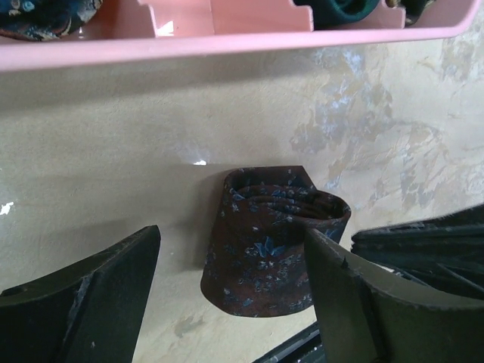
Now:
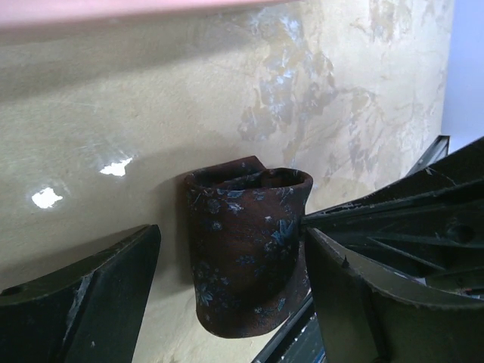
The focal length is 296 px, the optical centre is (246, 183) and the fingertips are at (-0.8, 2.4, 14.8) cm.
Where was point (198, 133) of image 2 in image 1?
[255, 138]
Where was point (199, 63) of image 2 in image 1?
[265, 83]
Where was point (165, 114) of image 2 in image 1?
[232, 119]
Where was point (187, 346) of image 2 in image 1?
[214, 313]
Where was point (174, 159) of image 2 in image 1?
[232, 155]
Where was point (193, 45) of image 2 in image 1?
[263, 69]
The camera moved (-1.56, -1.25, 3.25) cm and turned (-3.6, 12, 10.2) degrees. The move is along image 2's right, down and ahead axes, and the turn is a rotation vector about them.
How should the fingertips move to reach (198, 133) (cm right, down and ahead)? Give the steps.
In image 1: (255, 138)
Lens distortion: small
Corrected for the turn = (255, 138) rotated by (3.6, -12, -10.2) degrees = (182, 122)
Shift in x = 182 - 198 = -16 px
Pixels from centre = 182 - 246 = -64 px
Depth = (focal length * move right - pixels from centre * move ahead) / shift = (296 * (-1.56) - (-64) * 3.25) / (-16) = (-461.76 - (-208)) / (-16) = -253.76 / (-16) = 15.9 cm
Right of the camera = (x - centre x) * depth / focal length = (198 - 246) * 15.9 / 296 = -2.6 cm
Down from the camera = (y - centre y) * depth / focal length = (133 - 183) * 15.9 / 296 = -2.7 cm
From the fingertips = (right, down, depth) - fingertips = (-2.6, -2.7, 15.9) - (-0.8, 2.4, 14.8) = (-1.8, -5.1, 1.1) cm
If I closed now, would that point be between the fingertips? no
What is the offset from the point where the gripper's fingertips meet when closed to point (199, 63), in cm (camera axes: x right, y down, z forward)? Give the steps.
In image 1: (265, 83)
Lens distortion: small
Corrected for the turn = (265, 83) rotated by (3.6, -12, -10.2) degrees = (182, 64)
Shift in x = 182 - 199 = -17 px
Pixels from centre = 182 - 246 = -64 px
Depth = (focal length * move right - pixels from centre * move ahead) / shift = (296 * (-1.56) - (-64) * 3.25) / (-17) = (-461.76 - (-208)) / (-17) = -253.76 / (-17) = 14.9 cm
Right of the camera = (x - centre x) * depth / focal length = (199 - 246) * 14.9 / 296 = -2.4 cm
Down from the camera = (y - centre y) * depth / focal length = (63 - 183) * 14.9 / 296 = -6.0 cm
From the fingertips = (right, down, depth) - fingertips = (-2.4, -6.0, 14.9) - (-0.8, 2.4, 14.8) = (-1.6, -8.4, 0.1) cm
If I closed now, would that point be between the fingertips? no
